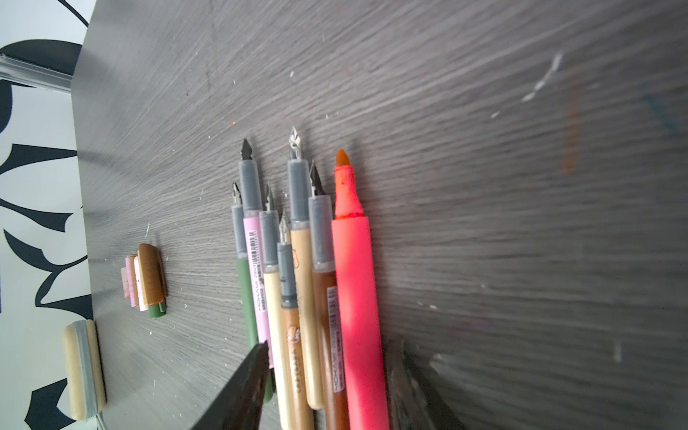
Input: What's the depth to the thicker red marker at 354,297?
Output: 9.1 centimeters.
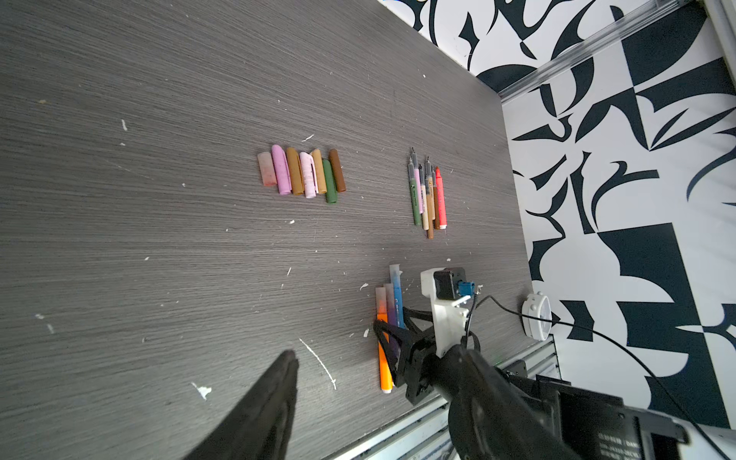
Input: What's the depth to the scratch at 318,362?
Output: 31.7 centimeters.
